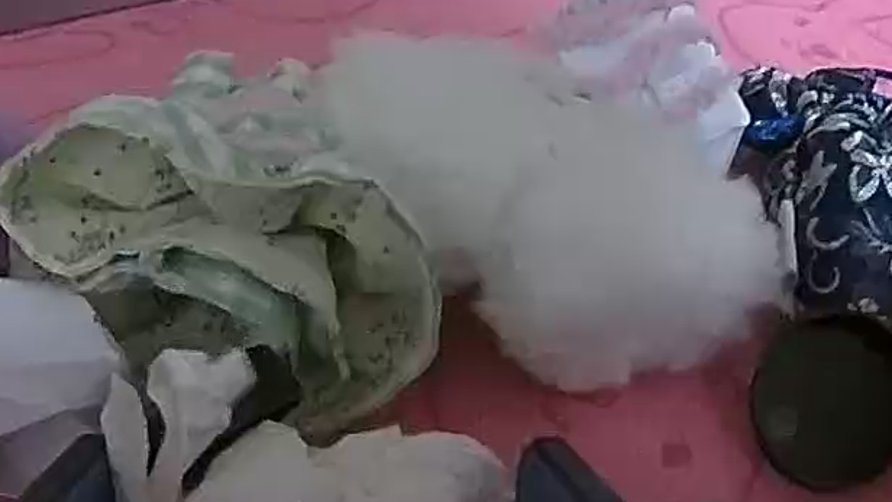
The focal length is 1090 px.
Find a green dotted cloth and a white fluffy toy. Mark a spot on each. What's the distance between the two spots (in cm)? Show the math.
Green dotted cloth: at (207, 217), depth ≈ 17.8 cm
White fluffy toy: at (610, 256), depth ≈ 18.2 cm
Offset across the image ≈ 6.9 cm
Depth offset = 18.2 - 17.8 = 0.4 cm
Distance = √(offset across the image² + depth offset²) = √(6.9² + 0.4²) = 6.9 cm
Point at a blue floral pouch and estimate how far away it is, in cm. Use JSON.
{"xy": [875, 184], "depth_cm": 20.3}
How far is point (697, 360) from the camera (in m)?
0.190
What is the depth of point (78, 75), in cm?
31.9
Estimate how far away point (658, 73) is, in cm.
23.5
